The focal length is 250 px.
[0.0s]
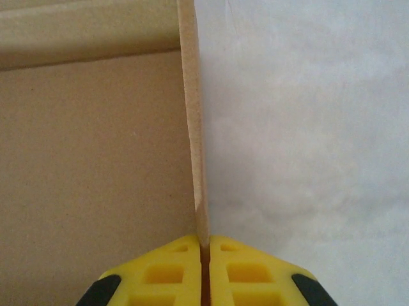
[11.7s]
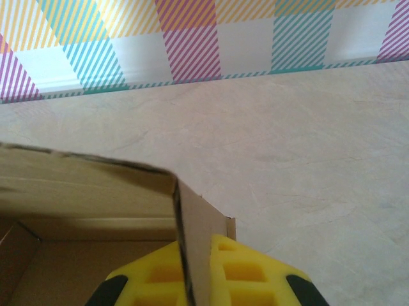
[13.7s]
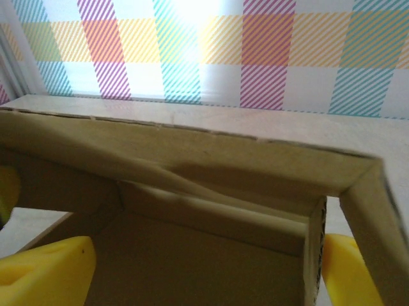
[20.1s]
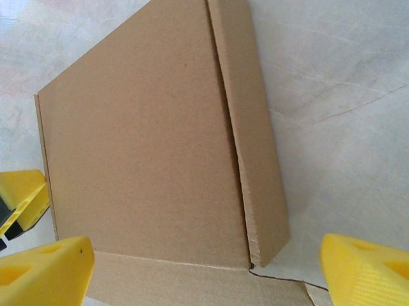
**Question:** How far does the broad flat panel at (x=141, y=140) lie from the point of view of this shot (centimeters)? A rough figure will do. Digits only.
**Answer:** 14

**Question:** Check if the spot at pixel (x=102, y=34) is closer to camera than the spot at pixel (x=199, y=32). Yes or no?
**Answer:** No

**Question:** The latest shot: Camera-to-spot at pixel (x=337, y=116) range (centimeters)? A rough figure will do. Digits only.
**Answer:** 12

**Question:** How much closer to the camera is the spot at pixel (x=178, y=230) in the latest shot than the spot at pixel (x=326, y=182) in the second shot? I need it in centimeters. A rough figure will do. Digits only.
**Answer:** 13

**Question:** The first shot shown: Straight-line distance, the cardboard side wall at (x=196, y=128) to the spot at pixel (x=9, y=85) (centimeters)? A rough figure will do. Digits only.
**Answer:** 13

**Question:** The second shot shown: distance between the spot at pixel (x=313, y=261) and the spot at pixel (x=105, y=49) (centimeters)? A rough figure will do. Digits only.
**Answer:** 42

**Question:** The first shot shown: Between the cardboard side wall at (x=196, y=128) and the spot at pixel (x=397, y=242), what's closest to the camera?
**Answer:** cardboard side wall at (x=196, y=128)

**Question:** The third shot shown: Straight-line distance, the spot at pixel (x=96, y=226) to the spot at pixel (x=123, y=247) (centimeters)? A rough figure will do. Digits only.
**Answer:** 3

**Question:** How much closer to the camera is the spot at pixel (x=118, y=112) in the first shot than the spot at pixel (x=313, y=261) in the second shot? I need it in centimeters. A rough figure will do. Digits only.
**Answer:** 8

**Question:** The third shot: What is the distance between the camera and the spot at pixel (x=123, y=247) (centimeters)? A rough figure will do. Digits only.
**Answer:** 23

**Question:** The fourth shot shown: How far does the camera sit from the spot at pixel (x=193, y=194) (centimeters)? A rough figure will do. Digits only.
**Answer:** 12

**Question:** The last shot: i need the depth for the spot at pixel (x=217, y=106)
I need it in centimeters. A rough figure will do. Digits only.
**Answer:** 11

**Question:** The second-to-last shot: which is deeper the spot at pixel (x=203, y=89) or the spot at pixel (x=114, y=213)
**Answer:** spot at pixel (x=203, y=89)

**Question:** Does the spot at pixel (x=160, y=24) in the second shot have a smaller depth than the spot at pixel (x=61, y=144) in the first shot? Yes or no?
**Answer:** No

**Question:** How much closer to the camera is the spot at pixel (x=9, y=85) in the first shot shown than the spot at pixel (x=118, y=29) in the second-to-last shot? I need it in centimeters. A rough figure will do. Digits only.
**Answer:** 39

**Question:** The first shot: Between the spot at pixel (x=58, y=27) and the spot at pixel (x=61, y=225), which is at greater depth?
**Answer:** spot at pixel (x=61, y=225)

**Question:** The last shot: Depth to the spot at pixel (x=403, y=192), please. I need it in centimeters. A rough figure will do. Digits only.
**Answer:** 11

